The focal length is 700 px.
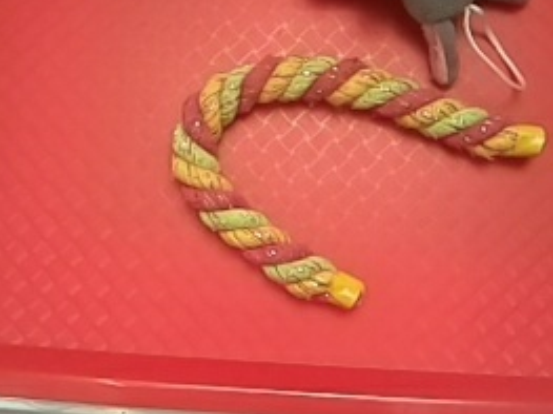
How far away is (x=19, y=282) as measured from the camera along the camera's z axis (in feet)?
1.055

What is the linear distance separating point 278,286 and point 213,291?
3.0cm

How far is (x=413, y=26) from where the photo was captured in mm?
337

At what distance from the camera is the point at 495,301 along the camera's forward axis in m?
0.322

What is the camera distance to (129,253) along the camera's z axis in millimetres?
324

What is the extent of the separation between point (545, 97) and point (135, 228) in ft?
0.670

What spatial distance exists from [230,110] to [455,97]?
0.349 ft

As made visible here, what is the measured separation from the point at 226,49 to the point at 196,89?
24 millimetres

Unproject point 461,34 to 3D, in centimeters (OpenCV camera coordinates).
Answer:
(8.8, -8.2, 33.4)

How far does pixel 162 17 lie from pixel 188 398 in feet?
0.588

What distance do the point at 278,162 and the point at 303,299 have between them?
0.065 metres

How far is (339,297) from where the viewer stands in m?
0.314

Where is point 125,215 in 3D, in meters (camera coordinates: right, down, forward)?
(-0.071, 0.004, 0.326)

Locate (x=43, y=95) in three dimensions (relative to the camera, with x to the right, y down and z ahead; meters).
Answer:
(-0.112, -0.054, 0.331)

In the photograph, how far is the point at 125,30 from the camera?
0.334 m

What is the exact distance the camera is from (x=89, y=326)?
0.319 metres

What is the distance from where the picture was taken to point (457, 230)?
0.326 meters

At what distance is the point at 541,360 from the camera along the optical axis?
1.048 ft
